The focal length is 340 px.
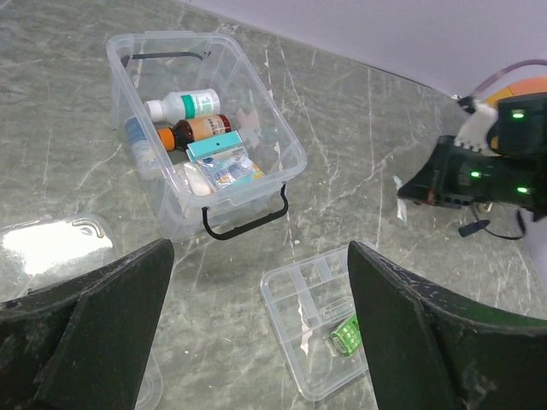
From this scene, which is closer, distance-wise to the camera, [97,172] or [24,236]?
[24,236]

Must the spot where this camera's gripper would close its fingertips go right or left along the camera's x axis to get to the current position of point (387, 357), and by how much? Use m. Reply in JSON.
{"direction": "right", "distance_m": 0.033}

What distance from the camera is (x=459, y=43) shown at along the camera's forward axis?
0.780 metres

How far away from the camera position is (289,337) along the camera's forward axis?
41.9 centimetres

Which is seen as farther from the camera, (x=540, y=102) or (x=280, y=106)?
(x=280, y=106)

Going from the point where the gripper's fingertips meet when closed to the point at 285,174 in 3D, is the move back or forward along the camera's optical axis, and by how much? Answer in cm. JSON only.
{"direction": "forward", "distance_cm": 22.4}

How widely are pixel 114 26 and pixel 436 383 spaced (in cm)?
62.0

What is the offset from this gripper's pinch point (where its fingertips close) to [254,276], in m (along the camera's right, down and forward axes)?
(-0.025, 0.071, 0.288)

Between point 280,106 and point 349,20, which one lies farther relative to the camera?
point 349,20

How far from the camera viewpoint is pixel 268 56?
2.120 feet

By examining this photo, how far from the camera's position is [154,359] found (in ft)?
1.142

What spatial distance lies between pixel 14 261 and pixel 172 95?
0.272 meters

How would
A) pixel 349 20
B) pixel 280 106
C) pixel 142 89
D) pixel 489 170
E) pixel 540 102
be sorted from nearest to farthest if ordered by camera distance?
pixel 540 102 < pixel 489 170 < pixel 142 89 < pixel 280 106 < pixel 349 20

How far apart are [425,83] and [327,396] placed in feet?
2.694

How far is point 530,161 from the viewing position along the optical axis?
367 millimetres

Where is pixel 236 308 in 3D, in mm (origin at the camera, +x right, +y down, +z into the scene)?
(-44, 124, 408)

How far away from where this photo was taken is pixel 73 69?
17.90 inches

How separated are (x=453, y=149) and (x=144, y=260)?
0.447 metres

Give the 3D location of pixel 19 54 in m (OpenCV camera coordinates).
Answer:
(-0.329, -0.199, 0.431)

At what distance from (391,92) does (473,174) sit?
0.431 meters

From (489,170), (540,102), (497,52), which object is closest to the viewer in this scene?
(540,102)

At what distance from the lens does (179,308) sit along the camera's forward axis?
1.248 feet

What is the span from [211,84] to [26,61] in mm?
238

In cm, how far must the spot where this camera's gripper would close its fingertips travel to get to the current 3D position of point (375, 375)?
6.3

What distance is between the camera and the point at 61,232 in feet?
1.188

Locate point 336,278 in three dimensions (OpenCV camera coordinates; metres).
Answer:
(0.093, 0.104, 0.486)

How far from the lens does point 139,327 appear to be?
0.116 metres
